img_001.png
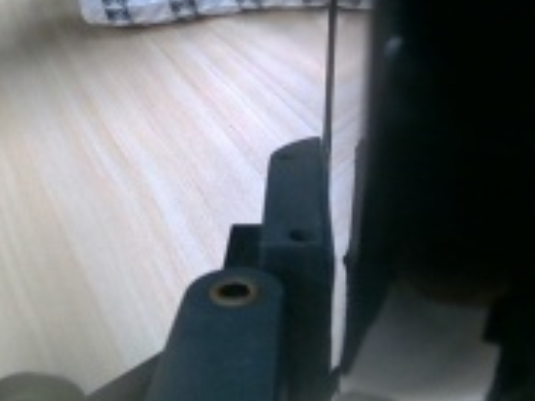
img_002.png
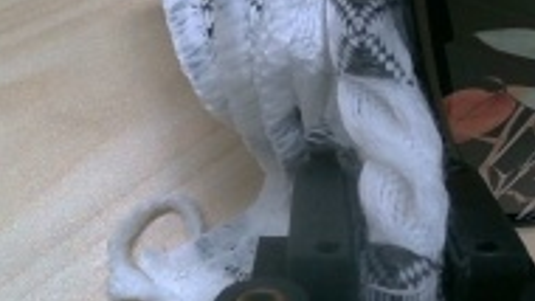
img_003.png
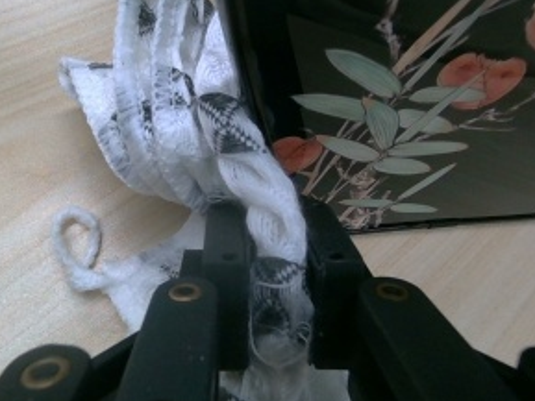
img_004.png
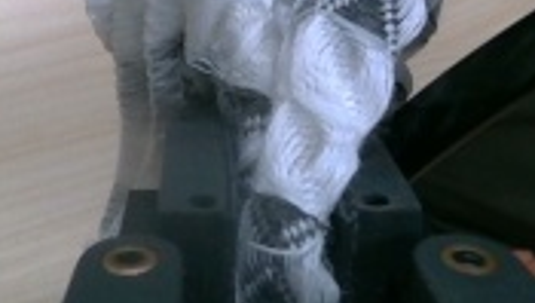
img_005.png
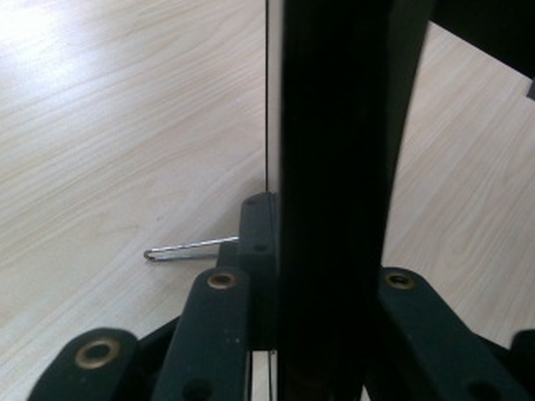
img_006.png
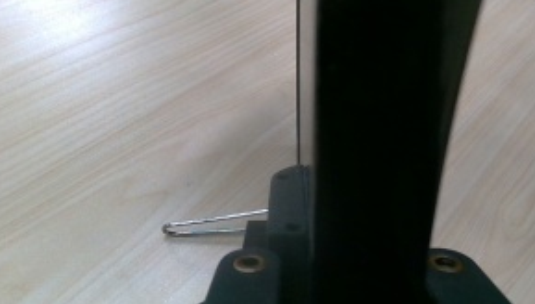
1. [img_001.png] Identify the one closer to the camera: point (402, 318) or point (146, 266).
Looks like point (402, 318).
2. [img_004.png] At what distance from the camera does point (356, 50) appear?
Around 86mm.
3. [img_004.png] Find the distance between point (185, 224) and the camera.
It's 75mm away.
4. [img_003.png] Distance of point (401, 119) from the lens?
Roughly 97mm.
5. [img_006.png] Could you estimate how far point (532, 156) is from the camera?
Depth: 287mm.
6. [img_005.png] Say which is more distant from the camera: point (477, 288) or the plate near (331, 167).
Probably point (477, 288).
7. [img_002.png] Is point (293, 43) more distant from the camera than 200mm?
No.
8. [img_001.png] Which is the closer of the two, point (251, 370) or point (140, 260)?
point (251, 370)
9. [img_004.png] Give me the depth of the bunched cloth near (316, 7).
Roughly 85mm.
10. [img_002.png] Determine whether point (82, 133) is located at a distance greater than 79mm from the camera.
Yes.
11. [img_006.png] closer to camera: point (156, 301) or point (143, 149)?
I'd say point (156, 301).
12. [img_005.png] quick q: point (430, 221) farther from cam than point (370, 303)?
Yes.
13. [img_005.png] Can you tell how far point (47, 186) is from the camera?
Somewhere near 231mm.
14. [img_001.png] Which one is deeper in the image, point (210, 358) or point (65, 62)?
That's point (65, 62).
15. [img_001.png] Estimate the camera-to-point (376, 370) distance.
66mm.
